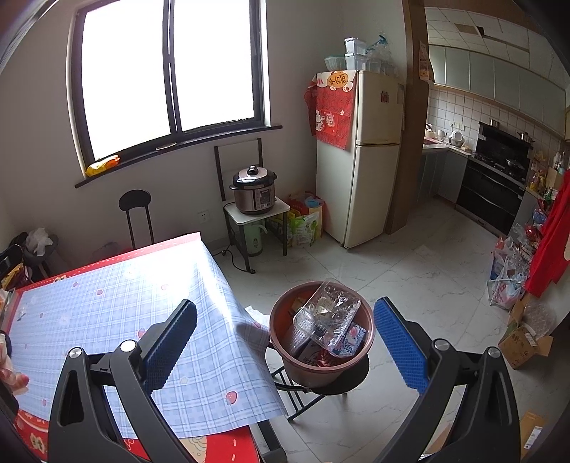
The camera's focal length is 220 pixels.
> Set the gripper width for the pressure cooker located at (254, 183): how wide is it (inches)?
Just about 11.2 in.
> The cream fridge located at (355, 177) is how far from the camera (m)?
Roughly 1.409 m from the viewpoint.
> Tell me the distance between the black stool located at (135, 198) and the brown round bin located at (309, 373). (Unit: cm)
Straight line: 129.8 cm.
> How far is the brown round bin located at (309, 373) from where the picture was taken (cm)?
43.6 cm or so.
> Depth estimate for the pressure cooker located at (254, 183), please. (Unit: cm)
I'd estimate 129.1 cm.
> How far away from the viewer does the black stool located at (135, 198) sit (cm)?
Approximately 110.7 cm.
